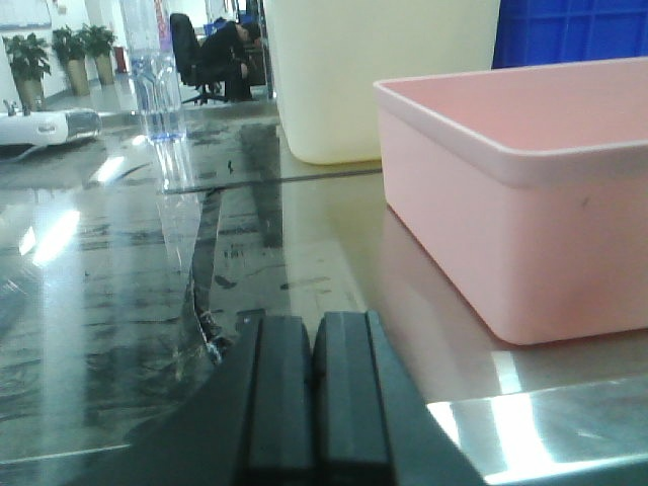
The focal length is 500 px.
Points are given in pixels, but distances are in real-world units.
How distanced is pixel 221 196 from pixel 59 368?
0.249 meters

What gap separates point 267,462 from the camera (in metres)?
0.069

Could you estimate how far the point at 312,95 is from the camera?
514 millimetres

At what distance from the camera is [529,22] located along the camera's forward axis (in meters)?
0.528

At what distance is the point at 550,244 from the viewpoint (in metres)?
0.223

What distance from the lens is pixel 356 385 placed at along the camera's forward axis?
3.33 inches

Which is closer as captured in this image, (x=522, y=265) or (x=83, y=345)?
(x=522, y=265)

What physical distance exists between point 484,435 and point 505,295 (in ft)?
0.226

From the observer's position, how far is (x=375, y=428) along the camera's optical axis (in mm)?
75

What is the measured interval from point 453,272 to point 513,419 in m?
0.104

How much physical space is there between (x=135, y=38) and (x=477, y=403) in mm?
616

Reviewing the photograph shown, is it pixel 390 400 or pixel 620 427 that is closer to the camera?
pixel 390 400

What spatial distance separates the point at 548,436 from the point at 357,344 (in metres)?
0.150

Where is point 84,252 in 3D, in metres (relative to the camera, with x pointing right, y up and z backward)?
(-0.174, -0.025, -0.380)

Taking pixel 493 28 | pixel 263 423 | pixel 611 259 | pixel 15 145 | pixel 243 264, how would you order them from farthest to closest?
pixel 15 145 > pixel 493 28 > pixel 243 264 > pixel 611 259 > pixel 263 423

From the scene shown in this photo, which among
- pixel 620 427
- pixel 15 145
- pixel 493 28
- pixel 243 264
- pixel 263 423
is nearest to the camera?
pixel 263 423

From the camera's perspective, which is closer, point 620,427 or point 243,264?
point 620,427

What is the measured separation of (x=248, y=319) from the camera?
28.6 centimetres

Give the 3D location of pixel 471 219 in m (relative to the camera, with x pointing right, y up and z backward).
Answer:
(0.082, 0.001, -0.261)

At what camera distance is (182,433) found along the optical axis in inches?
2.81

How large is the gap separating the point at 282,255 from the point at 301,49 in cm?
23.8

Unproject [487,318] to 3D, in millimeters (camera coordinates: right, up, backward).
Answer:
(92, -52, -264)

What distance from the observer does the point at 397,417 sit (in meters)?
0.077
